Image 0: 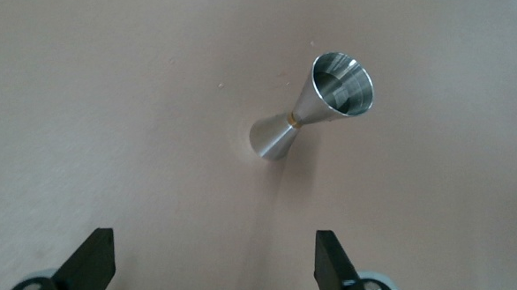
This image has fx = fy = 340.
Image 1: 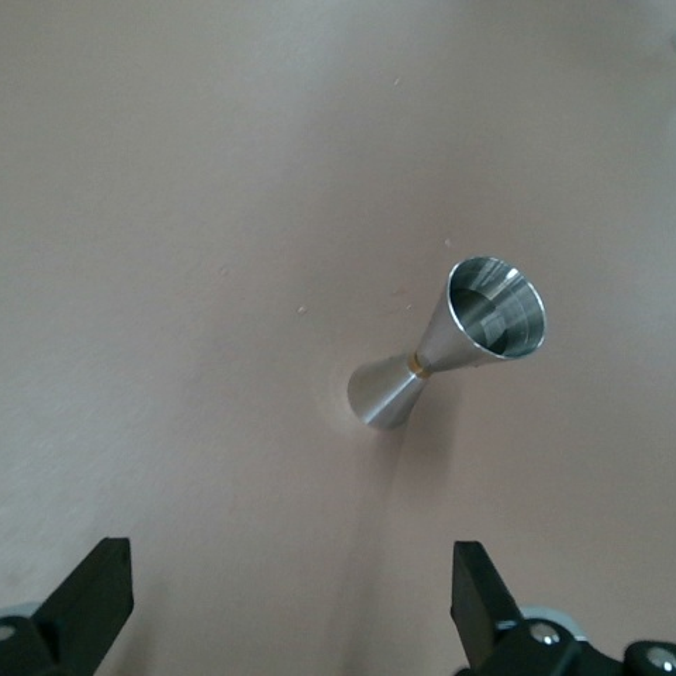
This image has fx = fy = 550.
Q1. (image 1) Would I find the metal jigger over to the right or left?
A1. right

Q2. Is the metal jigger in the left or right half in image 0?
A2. right

